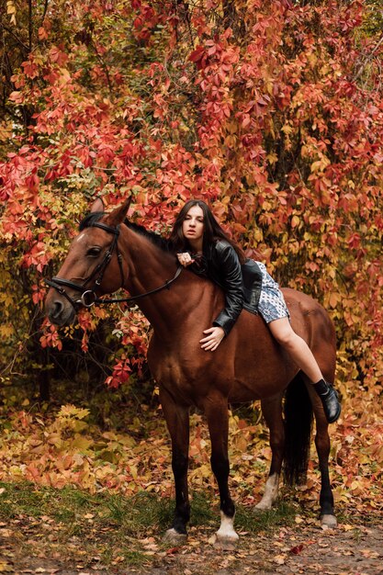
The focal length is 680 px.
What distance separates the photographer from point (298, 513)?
217 inches

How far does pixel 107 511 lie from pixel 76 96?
395 centimetres

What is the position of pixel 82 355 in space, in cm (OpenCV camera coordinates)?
(-143, 88, 893)

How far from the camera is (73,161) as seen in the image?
6.07m

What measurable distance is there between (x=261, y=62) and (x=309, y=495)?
402cm

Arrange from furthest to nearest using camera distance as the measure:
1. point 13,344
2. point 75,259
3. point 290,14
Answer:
point 13,344 → point 290,14 → point 75,259

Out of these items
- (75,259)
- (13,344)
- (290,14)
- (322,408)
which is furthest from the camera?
(13,344)

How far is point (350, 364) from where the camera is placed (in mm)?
8891

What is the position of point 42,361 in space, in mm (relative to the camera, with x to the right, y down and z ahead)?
(-1898, 943, 8695)

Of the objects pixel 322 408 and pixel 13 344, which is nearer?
pixel 322 408

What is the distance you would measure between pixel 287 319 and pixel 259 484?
196 cm

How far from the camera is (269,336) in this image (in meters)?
5.06

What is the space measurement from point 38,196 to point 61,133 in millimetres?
1073

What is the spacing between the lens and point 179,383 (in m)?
4.53

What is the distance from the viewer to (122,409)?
9031 mm

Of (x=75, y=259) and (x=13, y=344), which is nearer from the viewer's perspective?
(x=75, y=259)

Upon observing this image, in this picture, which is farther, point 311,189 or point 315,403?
point 311,189

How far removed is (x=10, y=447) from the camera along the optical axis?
7.19 metres

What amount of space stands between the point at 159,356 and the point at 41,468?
2.17 meters

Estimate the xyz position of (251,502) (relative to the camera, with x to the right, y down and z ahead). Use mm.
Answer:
(506, 1826, 5781)

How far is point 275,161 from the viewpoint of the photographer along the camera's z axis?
772 cm

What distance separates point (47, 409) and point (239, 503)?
3774 mm

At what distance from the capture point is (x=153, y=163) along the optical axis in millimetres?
6734
